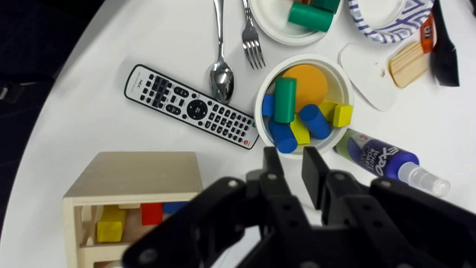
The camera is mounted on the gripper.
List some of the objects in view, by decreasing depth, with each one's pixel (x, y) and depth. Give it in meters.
- black plastic spatula: [444, 61]; 0.469 m
- patterned paper plate: [382, 21]; 0.446 m
- yellow block: [300, 131]; 0.417 m
- yellow block: [327, 108]; 0.416 m
- metal fork: [251, 46]; 0.407 m
- white bowl: [340, 87]; 0.403 m
- orange round block: [312, 84]; 0.396 m
- metal spoon: [221, 76]; 0.394 m
- yellow block: [343, 114]; 0.392 m
- green cylinder block: [311, 17]; 0.389 m
- whiteboard cleaner spray bottle: [379, 158]; 0.380 m
- green cylinder block: [285, 92]; 0.378 m
- white remote control: [145, 86]; 0.374 m
- yellow block: [110, 228]; 0.359 m
- wooden box: [128, 179]; 0.318 m

